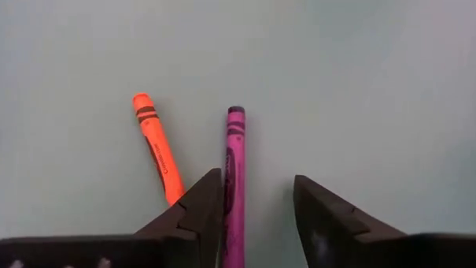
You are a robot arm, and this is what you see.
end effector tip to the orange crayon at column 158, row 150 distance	4.5 cm
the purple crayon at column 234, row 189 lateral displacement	left by 1.1 cm
